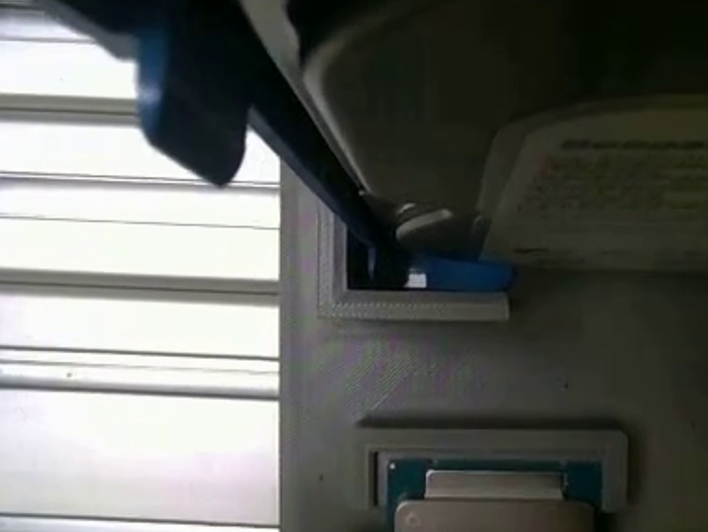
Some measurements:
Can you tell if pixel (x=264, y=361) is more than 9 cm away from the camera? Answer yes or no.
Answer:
yes
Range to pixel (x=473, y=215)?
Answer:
8.6 cm
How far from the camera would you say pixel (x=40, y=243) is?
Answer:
18.0 cm
